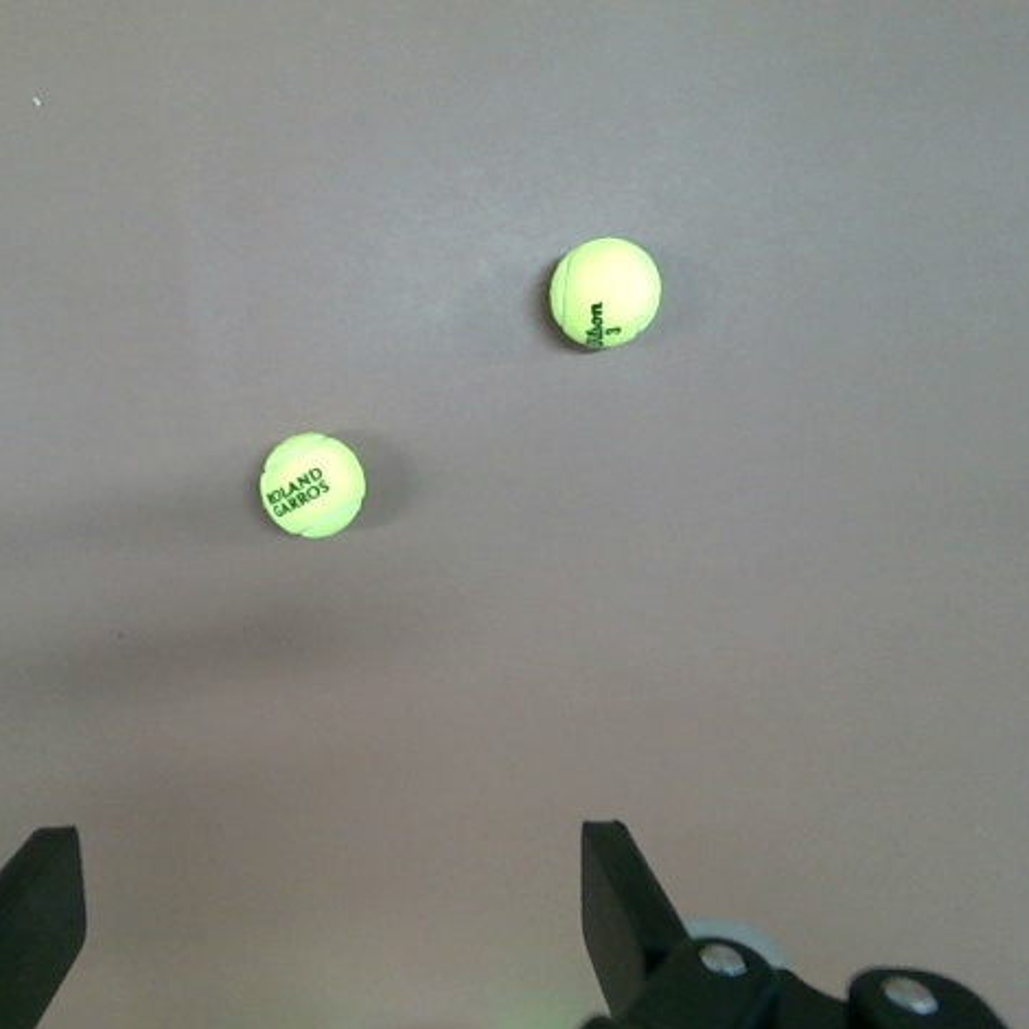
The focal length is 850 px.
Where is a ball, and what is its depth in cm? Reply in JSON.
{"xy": [605, 290], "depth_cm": 51.4}
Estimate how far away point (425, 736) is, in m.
0.635
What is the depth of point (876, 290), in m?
0.570
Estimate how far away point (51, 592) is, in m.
0.611
